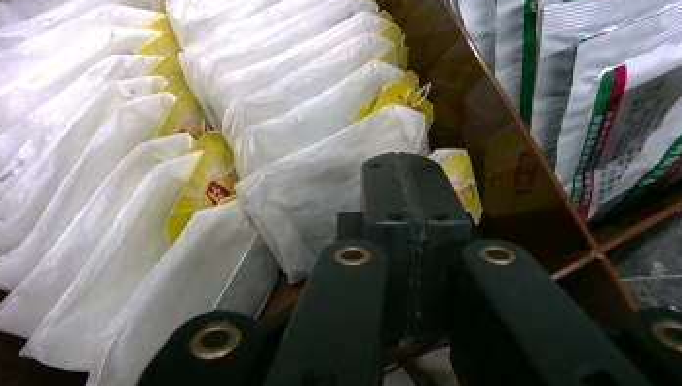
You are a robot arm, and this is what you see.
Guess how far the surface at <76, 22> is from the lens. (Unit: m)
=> Estimated at 0.113 m.
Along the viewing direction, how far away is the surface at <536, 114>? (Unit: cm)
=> I'd estimate 11.1 cm.
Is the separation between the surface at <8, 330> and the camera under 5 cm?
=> No
